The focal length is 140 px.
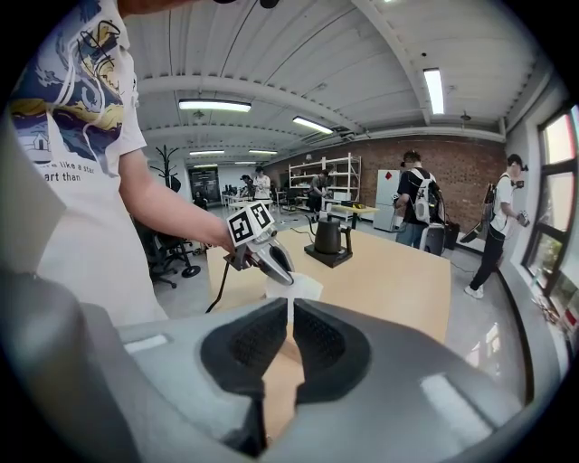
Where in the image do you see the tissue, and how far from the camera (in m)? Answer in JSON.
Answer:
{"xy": [303, 288], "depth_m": 0.276}

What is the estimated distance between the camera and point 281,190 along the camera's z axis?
5.931 metres

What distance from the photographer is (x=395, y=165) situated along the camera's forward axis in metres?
2.871

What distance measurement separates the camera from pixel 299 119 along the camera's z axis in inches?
94.89

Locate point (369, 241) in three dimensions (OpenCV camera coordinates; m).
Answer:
(0.495, 0.068, 0.780)

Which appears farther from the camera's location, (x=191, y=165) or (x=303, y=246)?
(x=191, y=165)

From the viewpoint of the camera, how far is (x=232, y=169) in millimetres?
5367

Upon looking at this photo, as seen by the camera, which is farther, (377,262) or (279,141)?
(279,141)

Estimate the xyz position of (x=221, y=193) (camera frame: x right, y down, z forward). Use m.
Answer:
(-3.005, -1.657, 5.465)

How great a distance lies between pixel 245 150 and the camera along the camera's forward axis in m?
5.056

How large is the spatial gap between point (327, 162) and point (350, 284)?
14.769ft

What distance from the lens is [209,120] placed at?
8.320 feet

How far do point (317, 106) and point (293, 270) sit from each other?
3.475 meters

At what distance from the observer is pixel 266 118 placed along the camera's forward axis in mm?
2877

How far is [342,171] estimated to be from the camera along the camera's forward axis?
425.3cm

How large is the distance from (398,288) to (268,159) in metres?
6.416

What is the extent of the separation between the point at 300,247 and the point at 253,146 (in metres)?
5.813

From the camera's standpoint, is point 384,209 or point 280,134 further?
point 280,134
